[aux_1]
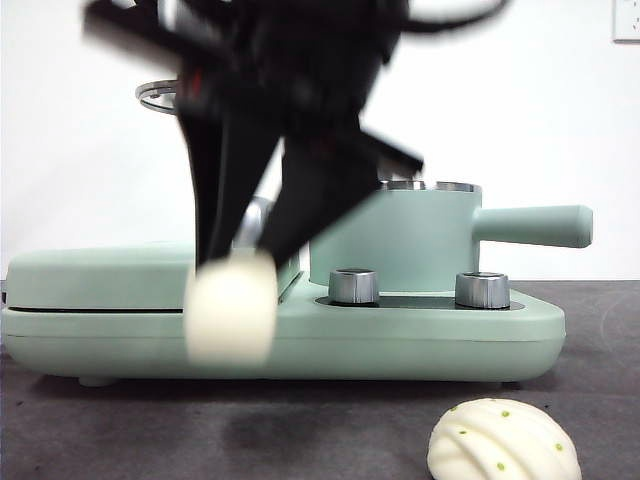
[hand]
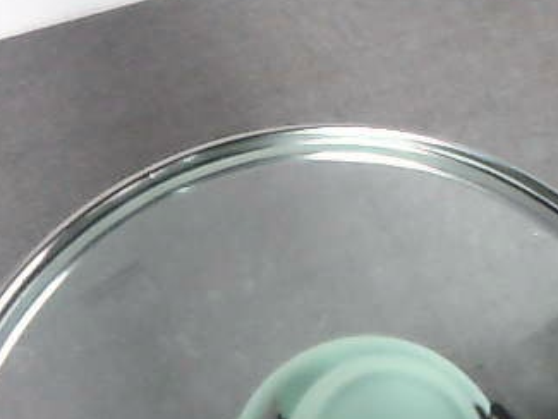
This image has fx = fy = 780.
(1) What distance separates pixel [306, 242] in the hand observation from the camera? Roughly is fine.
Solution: I'd estimate 42 cm.
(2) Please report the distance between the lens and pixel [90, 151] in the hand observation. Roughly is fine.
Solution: Close to 47 cm.
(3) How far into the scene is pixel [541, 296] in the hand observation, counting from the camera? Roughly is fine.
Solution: Somewhere near 41 cm.
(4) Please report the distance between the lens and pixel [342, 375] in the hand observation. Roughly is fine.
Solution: Around 11 cm.
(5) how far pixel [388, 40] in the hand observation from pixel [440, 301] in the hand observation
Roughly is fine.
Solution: 19 cm or so.
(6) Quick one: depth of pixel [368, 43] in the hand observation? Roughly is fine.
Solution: Close to 51 cm.
